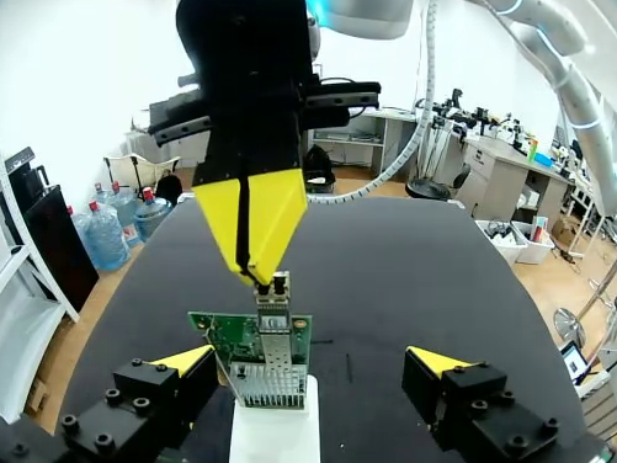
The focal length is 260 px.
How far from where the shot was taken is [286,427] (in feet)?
0.605

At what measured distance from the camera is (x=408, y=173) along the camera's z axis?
2649 mm

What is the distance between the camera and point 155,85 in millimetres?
2326

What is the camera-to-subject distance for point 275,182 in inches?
3.77

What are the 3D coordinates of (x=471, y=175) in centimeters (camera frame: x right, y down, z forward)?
(121.9, -45.0, 165.2)

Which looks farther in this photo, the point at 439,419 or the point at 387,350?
the point at 387,350

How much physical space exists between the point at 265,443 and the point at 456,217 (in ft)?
1.856

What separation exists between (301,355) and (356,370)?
0.462ft

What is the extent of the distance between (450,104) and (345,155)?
4.161 ft

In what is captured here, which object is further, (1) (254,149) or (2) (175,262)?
(2) (175,262)

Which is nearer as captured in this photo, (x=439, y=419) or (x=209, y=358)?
(x=439, y=419)

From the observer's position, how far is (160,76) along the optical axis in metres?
2.284

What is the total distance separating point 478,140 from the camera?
1631 mm

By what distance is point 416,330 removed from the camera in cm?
28.5

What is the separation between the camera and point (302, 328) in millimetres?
130

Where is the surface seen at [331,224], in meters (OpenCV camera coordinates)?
(0.043, -0.013, 0.480)

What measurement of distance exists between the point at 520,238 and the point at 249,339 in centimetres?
212.2

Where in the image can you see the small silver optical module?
(272, 291)
